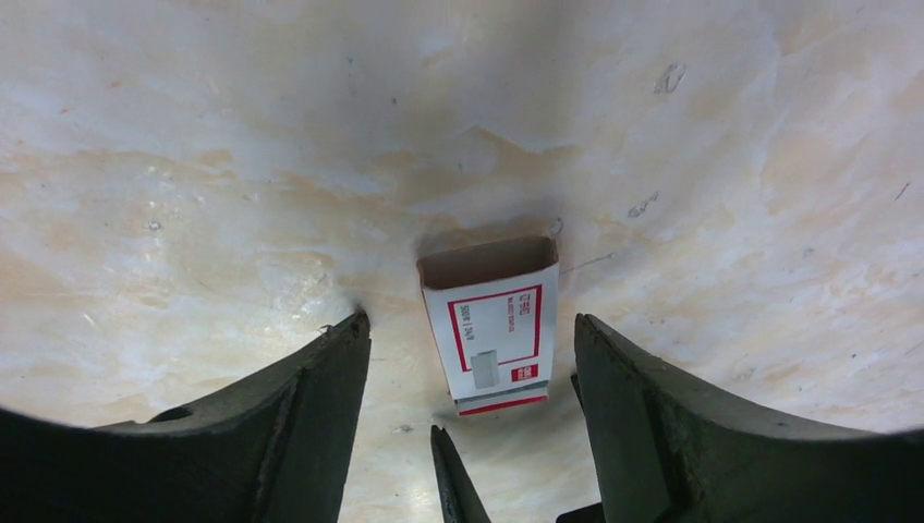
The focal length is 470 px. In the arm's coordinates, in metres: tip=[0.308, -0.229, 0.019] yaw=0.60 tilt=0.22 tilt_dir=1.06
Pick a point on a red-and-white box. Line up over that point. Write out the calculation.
Red-and-white box: pixel (489, 283)
Going straight down, the gripper lands at: (469, 322)
Offset right in the image ≈ 0.004 m
Offset up in the image ≈ 0.022 m
Image right, in the arm's axes = (cos(yaw), sin(yaw)) = (cos(0.60), sin(0.60)) = (0.825, 0.565)
Image up, in the arm's axes = (-sin(yaw), cos(yaw)) = (-0.565, 0.825)
Move = offset right × image right + offset up × image up = 0.004 × (0.825, 0.565) + 0.022 × (-0.565, 0.825) = (-0.009, 0.020) m
New position = tip + move = (0.308, -0.229) + (-0.009, 0.020) = (0.299, -0.209) m
Length of the move = √((-0.009)² + 0.020²) = 0.022 m
Lined up before the move (within 0.02 m)? 0.022 ≥ 0.02, so no
